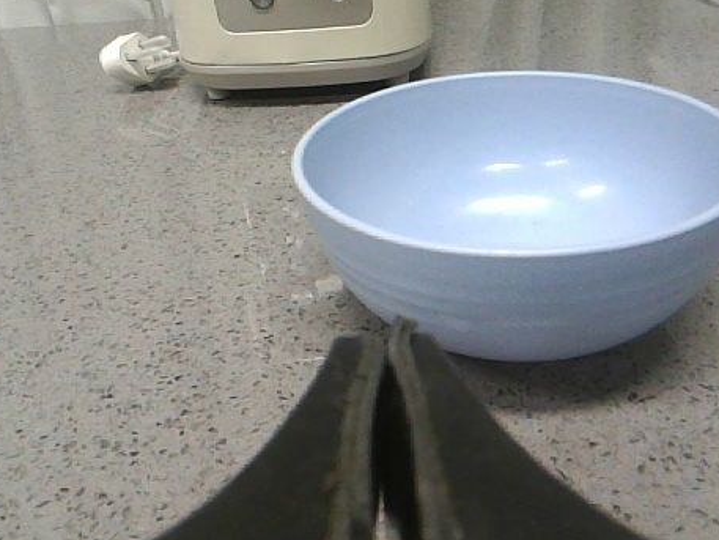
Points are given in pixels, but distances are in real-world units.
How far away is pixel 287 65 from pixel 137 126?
9.1cm

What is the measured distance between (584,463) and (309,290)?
11.4 centimetres

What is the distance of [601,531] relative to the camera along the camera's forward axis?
0.070m

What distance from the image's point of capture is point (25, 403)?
0.234 metres

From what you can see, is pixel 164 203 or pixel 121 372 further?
pixel 164 203

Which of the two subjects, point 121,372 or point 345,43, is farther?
point 345,43

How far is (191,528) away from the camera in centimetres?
7.1

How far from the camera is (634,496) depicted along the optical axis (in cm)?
18.6

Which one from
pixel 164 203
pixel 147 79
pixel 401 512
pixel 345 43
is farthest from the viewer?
pixel 147 79

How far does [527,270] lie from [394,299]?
39 mm

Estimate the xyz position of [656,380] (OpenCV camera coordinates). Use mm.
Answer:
(83, 31, 218)

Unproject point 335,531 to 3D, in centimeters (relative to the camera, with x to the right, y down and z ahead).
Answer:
(-0.2, 2.3, 7.1)

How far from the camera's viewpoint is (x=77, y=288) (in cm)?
28.6

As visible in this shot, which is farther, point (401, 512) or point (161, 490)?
point (161, 490)

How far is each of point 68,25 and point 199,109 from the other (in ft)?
0.948

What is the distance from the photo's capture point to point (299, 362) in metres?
0.239

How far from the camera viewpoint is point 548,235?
276 mm

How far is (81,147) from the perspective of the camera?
1.342 ft

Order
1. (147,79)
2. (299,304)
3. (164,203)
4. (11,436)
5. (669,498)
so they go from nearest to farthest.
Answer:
1. (669,498)
2. (11,436)
3. (299,304)
4. (164,203)
5. (147,79)

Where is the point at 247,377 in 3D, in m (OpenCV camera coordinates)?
(-0.033, 0.032, 0.236)

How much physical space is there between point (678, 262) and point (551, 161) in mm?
108

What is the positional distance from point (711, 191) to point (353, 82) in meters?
0.259

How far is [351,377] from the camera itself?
0.104 meters
